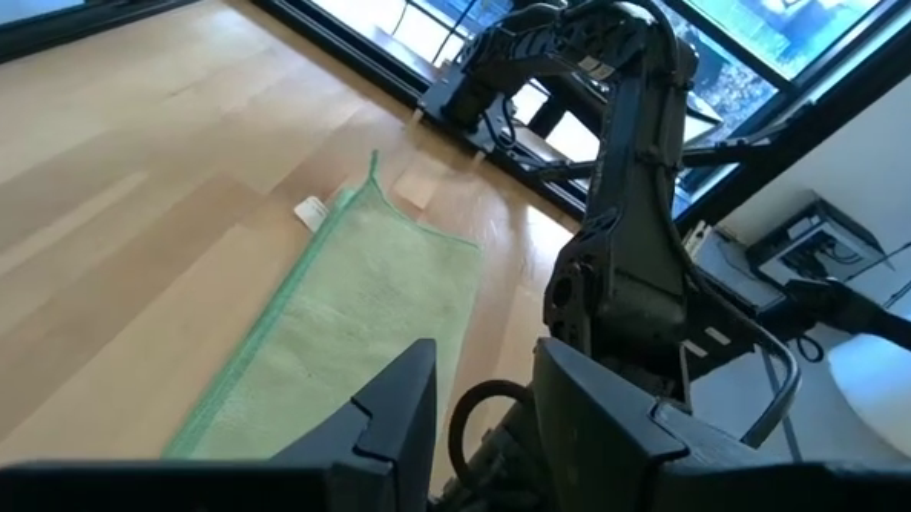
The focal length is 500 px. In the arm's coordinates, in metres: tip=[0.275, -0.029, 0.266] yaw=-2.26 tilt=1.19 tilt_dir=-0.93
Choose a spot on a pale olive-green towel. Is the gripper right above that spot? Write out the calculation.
Pale olive-green towel: pixel (376, 292)
Spot straight below the gripper: below the picture
Gap right in the picture ~ 0.075 m
Gap up in the picture ~ 0.266 m
Picture right, in the arm's axes = (cos(yaw), sin(yaw)) = (cos(-2.26), sin(-2.26)) = (-0.636, -0.772)
Picture up, in the arm's axes = (-sin(yaw), cos(yaw)) = (0.772, -0.636)
Move = gap right * picture right + gap up * picture up = 0.075 * (-0.636, -0.772) + 0.266 * (0.772, -0.636) = (0.158, -0.227) m
Target = tip + move = (0.275, -0.029) + (0.158, -0.227) = (0.433, -0.256) m
Length of the move = sqrt(0.158**2 + (-0.227)**2) = 0.277 m
Lined up (within 0.02 m)? 0.277 >= 0.02, so no
